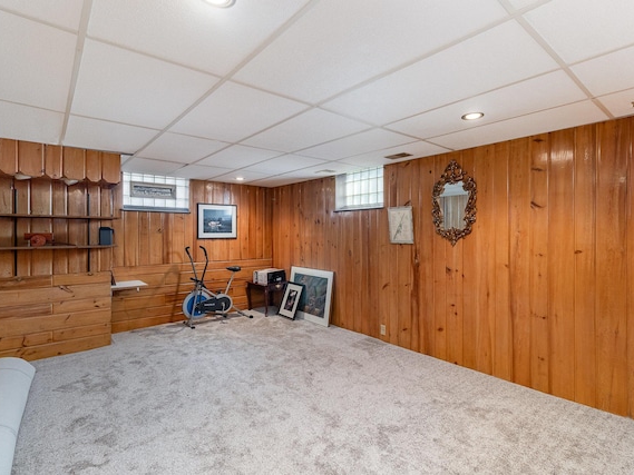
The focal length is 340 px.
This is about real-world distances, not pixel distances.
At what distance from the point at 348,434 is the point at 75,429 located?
1.97 metres

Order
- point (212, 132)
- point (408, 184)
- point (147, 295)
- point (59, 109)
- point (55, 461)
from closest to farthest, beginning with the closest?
point (55, 461)
point (59, 109)
point (212, 132)
point (408, 184)
point (147, 295)

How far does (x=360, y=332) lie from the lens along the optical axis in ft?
15.9

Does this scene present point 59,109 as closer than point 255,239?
Yes

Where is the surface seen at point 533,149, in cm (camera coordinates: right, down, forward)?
(198, -80, 306)

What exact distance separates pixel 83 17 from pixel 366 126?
1.97 m

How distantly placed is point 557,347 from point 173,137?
397cm

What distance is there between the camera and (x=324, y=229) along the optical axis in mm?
5448

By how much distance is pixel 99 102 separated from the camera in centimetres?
240

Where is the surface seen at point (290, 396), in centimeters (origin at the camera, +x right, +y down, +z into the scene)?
(-23, 139, 298)

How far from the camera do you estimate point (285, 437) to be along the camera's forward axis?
239 centimetres

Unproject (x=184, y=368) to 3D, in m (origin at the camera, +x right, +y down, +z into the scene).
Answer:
(-1.39, 1.38, 3.60)

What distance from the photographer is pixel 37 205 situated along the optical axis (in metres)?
3.97

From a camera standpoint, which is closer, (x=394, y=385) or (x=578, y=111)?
(x=578, y=111)

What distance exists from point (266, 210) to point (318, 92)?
4.55m

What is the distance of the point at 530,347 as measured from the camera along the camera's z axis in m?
3.11

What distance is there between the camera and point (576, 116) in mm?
2551

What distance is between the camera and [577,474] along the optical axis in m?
1.99

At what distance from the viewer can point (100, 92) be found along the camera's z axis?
87.9 inches

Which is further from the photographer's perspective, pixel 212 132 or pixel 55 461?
pixel 212 132

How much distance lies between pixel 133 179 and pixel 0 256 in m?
1.87

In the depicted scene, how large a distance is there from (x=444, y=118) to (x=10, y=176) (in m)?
4.35

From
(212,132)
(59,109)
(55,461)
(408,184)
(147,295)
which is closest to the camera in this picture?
(55,461)
